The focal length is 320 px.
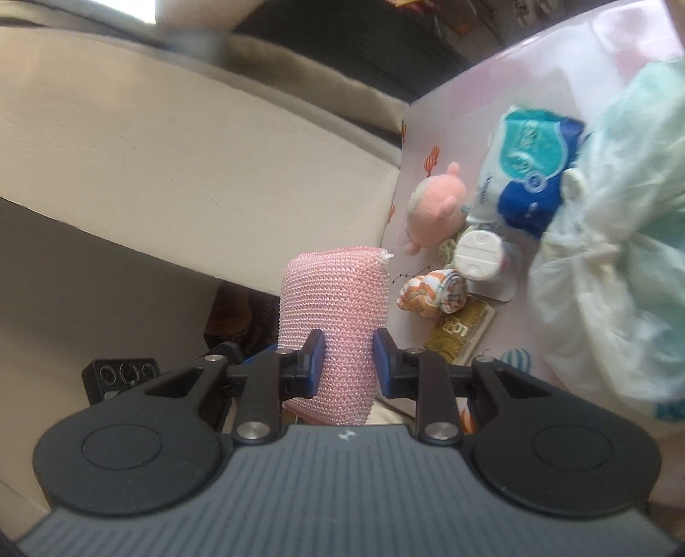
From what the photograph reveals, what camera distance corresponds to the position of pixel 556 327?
8.03 inches

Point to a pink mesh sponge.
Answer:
(334, 313)

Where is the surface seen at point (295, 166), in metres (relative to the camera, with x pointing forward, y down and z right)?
(0.568, -0.182, -0.099)

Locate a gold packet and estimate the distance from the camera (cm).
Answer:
[460, 332], 33.9 cm

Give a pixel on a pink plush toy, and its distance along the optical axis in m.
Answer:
(433, 204), 0.361 m

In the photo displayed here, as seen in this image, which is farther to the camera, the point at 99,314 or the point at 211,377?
the point at 99,314

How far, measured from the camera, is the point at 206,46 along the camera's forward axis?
1.506ft

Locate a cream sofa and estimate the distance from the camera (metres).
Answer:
(171,150), 0.452 metres

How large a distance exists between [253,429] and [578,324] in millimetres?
227

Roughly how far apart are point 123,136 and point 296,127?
12.76 inches

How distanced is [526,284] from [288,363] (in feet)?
0.961

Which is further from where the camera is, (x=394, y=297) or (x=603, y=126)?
(x=394, y=297)

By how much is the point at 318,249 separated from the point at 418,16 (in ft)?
4.547

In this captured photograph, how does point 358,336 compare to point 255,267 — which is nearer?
point 358,336

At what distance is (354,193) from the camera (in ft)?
2.063

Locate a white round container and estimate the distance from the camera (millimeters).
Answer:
[478, 255], 268 millimeters

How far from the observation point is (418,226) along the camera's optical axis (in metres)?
0.383

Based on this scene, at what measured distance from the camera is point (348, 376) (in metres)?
0.131

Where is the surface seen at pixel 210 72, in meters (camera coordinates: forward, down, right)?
(0.475, -0.357, -0.258)

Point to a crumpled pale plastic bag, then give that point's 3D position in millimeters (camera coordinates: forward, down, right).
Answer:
(608, 257), at (164, -4, 178)

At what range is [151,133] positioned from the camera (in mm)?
426

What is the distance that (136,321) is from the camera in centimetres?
68.7

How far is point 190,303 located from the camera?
2.517 ft
